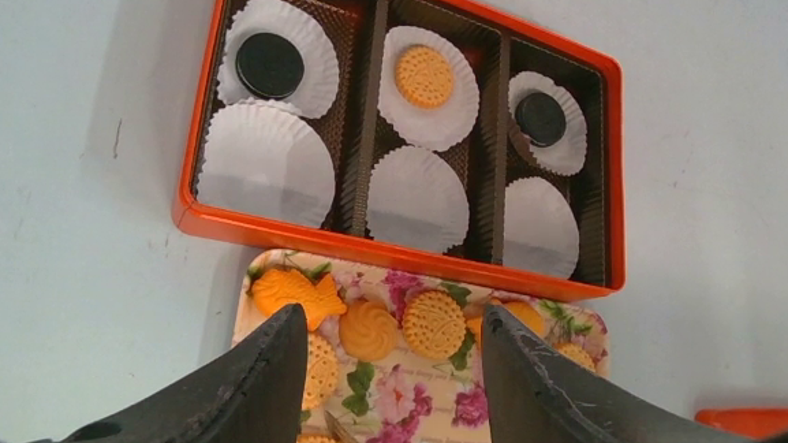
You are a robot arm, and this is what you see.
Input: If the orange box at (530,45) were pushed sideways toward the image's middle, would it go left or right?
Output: left
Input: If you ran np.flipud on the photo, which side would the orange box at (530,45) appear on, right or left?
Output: right
